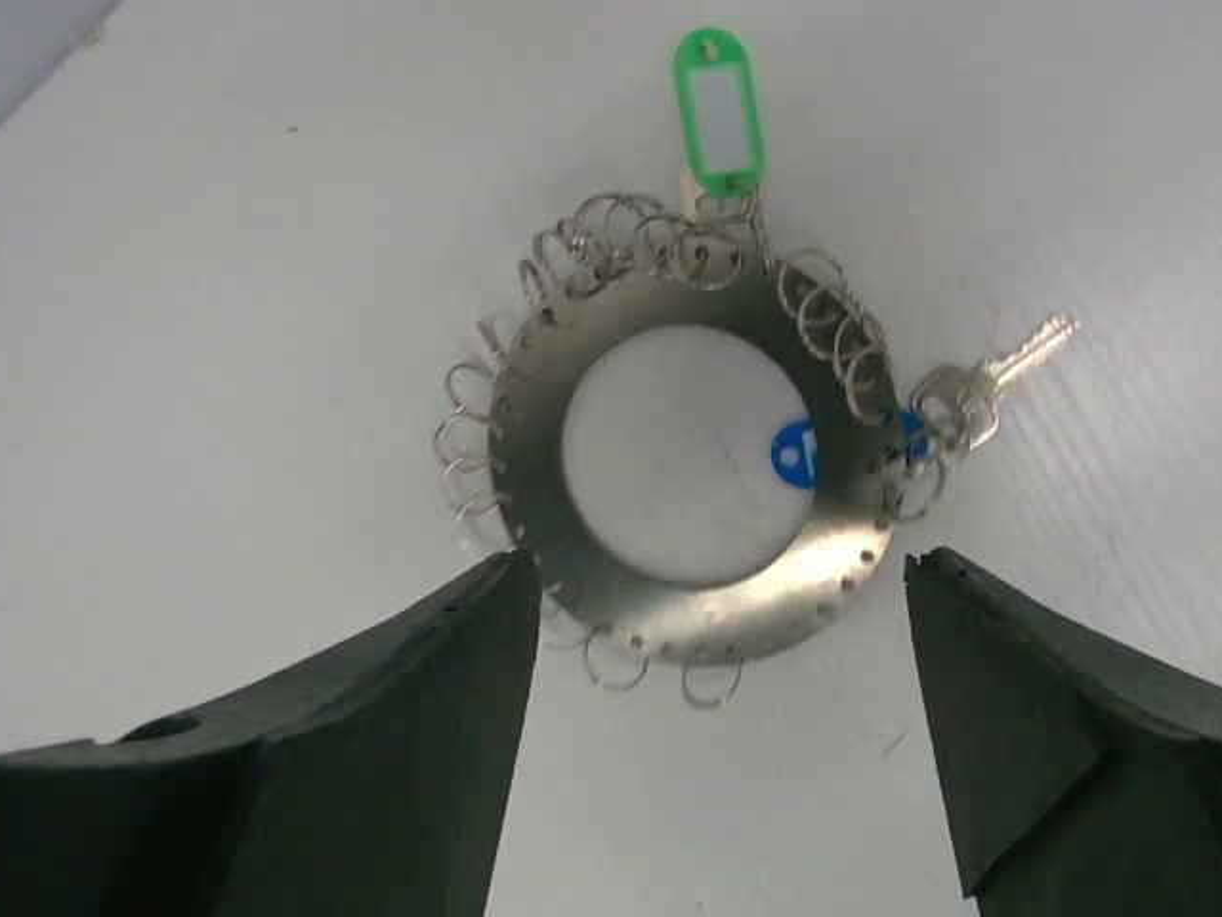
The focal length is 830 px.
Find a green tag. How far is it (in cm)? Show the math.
Pixel: (711, 58)
Edge pixels: (683, 118), (754, 107)
Size in the image = sqrt((754 - 683)**2 + (118 - 107)**2) = 72 px
True size ~ 2.3 cm
Depth = focal length * true size / size in the image = 830 * 2.3 / 72 = 26.5 cm
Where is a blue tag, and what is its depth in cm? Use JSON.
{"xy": [795, 440], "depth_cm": 26.8}
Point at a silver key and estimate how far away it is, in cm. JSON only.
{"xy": [959, 392], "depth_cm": 25.5}
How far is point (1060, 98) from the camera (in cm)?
23.6
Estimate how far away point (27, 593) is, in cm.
35.0
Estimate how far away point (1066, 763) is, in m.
0.081
